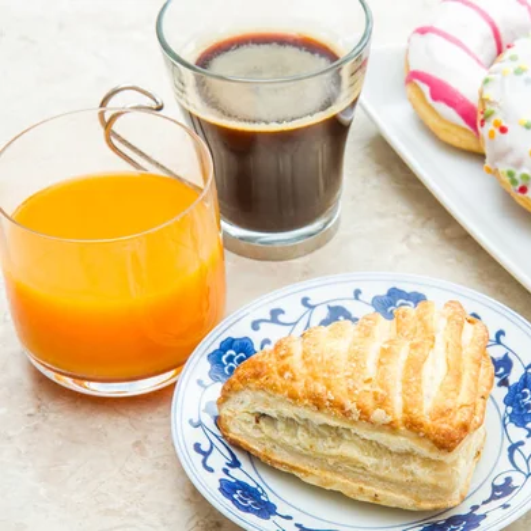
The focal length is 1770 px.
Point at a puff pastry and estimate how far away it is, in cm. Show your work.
Location: (370, 405)
Edge pixels: (220, 416), (486, 399)
Apparent size = sqrt((486 - 220)**2 + (416 - 399)**2) = 267 px
Actual size ~ 9.0 cm
Distance = focal length * actual size / apparent size = 1770 * 9.0 / 267 = 59.7 cm
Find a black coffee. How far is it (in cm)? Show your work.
Location: (273, 131)
Edge pixels: (262, 34), (284, 231)
Apparent size = sqrt((284 - 262)**2 + (231 - 34)**2) = 198 px
Actual size ~ 7.8 cm
Distance = focal length * actual size / apparent size = 1770 * 7.8 / 198 = 69.7 cm
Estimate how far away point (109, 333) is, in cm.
61.9
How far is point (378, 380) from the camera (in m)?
0.590
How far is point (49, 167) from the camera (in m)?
0.648
